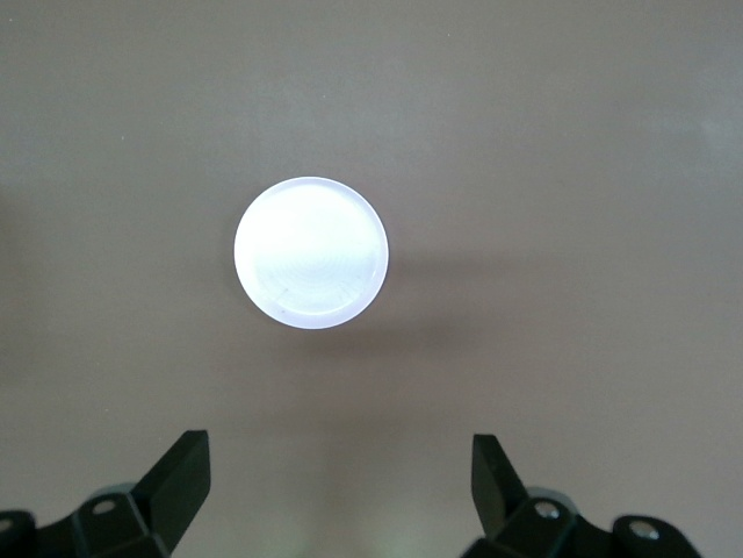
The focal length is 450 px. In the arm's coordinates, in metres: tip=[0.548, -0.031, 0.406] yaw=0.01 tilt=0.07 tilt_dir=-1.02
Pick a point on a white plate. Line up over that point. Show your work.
White plate: at (310, 238)
Going straight down, the gripper lands at: (350, 272)
Error right in the image ≈ -0.048 m
Error up in the image ≈ 0.041 m
Image right, in the arm's axes = (cos(yaw), sin(yaw)) = (cos(0.01), sin(0.01)) = (1.000, 0.010)
Image up, in the arm's axes = (-sin(yaw), cos(yaw)) = (-0.010, 1.000)
Move = error right × image right + error up × image up = -0.048 × (1.000, 0.010) + 0.041 × (-0.010, 1.000) = (-0.048, 0.041) m
Goal = tip + move = (0.548, -0.031) + (-0.048, 0.041) = (0.500, 0.010) m
Distance to move = √((-0.048)² + 0.041²) = 0.063 m
Lined up to begin with (within 0.02 m)? 0.063 ≥ 0.02, so no
